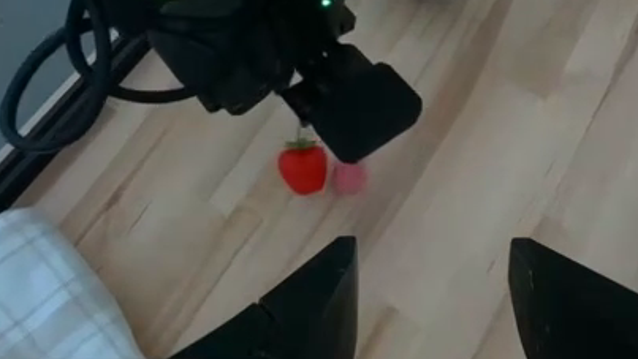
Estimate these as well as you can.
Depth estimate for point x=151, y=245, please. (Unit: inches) 17.4
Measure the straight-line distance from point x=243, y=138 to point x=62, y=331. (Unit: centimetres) 20.0
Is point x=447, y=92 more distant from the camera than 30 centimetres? yes
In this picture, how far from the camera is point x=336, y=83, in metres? 0.300
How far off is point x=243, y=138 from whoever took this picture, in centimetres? 46.7
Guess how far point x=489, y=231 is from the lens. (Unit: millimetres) 431
